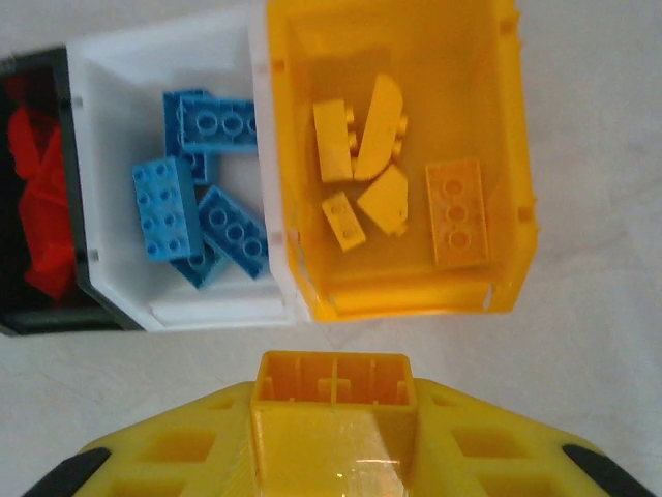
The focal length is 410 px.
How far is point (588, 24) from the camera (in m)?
0.250
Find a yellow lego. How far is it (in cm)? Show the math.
Location: (453, 181)
Endpoints: (452, 161), (463, 266)
Span in the image = √((463 − 452)² + (266 − 161)²) = 106 px
Physical span ≈ 6.4 cm
Depth = focal length × physical span / span in the image = 410 × 6.4 / 106 = 24.8 cm
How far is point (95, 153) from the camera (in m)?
0.238
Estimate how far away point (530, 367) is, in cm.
26.7
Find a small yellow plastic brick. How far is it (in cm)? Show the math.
Location: (383, 201)
Endpoints: (373, 183), (407, 216)
Span in the image = √((407 − 373)² + (216 − 183)²) = 47 px
Physical span ≈ 2.9 cm
Depth = focal length × physical span / span in the image = 410 × 2.9 / 47 = 25.3 cm
